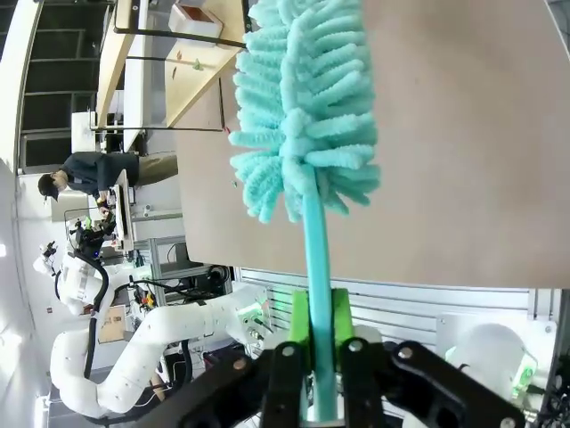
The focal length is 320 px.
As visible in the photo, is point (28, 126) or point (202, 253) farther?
point (28, 126)

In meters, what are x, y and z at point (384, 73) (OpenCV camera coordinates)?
(0.157, -0.221, 0.429)

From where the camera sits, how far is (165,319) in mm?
825

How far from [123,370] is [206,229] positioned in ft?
1.629

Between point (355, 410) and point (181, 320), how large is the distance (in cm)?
87.2

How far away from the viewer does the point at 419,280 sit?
433mm

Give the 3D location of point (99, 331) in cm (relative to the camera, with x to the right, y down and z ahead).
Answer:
(-57.8, 34.8, 89.8)

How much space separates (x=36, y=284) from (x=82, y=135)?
3.161 meters

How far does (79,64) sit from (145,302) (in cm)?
559.2

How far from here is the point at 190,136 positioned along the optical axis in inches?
40.55

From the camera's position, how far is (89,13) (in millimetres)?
4950

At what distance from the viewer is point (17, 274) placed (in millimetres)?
4488

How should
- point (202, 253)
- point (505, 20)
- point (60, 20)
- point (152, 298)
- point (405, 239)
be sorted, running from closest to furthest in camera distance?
point (505, 20) → point (405, 239) → point (202, 253) → point (152, 298) → point (60, 20)

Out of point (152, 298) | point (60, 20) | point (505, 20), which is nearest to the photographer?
point (505, 20)

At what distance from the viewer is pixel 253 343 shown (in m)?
1.032

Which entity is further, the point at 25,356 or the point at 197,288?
the point at 25,356

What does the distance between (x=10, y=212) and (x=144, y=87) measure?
4925 millimetres

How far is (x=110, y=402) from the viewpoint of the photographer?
2.310ft

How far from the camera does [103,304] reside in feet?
3.051

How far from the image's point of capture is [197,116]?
0.966 metres

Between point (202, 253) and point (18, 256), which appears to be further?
point (18, 256)

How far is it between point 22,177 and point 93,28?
11.127 feet

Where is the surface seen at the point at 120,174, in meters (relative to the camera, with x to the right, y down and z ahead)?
(-1.216, -0.375, 2.283)
